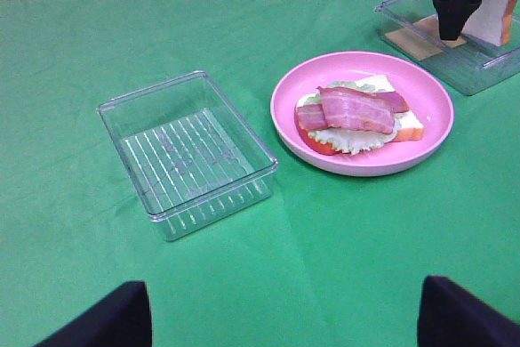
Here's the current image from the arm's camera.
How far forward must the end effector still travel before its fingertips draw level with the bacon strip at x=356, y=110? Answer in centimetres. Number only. 37.0
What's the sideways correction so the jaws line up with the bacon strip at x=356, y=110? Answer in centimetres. right by 8.5
